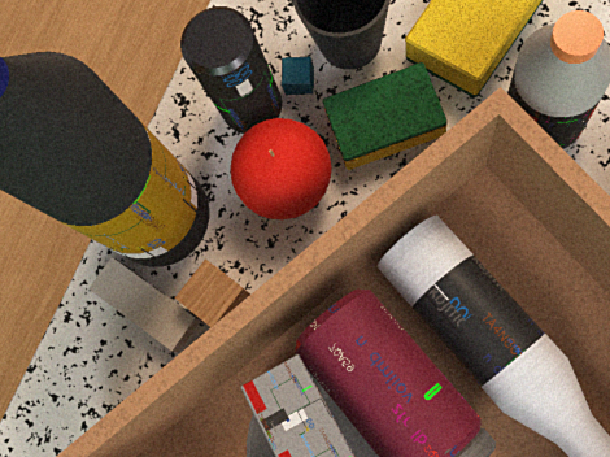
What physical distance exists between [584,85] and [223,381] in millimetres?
342

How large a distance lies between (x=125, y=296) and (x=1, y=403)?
82.0cm

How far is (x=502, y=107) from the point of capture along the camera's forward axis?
55.2cm

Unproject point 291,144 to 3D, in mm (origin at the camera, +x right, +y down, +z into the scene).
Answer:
(-10, -63, 618)

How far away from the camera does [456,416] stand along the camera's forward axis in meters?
0.54

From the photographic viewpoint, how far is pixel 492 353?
1.888 ft

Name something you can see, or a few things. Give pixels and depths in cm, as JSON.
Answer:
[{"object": "bottle", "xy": [74, 151], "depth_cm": 45.0}, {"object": "sponge", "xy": [386, 116], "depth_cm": 65.6}, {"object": "jar", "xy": [395, 396], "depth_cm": 54.2}]

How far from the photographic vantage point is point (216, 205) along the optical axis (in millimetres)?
691

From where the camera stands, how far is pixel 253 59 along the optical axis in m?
0.59

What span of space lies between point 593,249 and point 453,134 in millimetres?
134

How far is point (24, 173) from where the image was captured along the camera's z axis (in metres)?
0.45

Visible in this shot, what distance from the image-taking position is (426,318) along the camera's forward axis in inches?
23.80

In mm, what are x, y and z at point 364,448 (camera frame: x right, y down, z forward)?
(45, 166, 625)

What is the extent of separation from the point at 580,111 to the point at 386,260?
0.17m

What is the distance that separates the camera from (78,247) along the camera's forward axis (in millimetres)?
1403
